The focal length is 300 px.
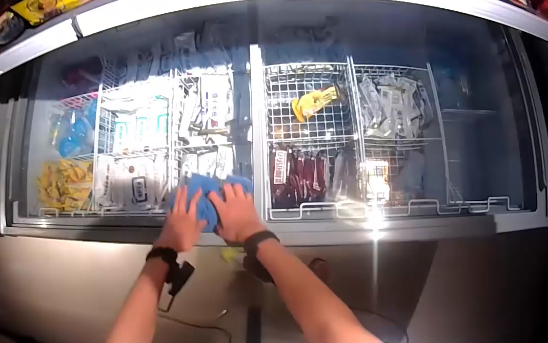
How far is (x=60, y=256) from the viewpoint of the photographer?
1379mm

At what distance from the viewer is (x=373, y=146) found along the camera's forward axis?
997 millimetres

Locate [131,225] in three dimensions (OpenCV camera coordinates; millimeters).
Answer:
(-399, 149, 766)

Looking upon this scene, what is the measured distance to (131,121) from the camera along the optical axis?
3.277 ft

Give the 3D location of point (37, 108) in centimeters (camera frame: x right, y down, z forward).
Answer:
(-90.7, -27.5, 89.0)

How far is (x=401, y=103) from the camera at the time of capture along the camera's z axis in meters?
0.940

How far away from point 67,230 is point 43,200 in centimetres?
28.0

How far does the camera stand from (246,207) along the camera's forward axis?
2.021 feet

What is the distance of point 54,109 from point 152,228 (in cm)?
72.8

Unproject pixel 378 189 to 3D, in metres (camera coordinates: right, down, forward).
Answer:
(0.378, 0.059, 1.036)

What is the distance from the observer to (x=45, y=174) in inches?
35.47

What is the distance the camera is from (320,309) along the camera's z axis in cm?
34.3

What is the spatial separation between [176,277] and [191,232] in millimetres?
105

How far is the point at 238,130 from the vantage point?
915 millimetres

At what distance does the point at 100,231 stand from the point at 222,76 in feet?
2.025

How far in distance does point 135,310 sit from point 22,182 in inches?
32.14

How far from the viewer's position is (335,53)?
40.87 inches

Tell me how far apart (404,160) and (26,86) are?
1428 millimetres
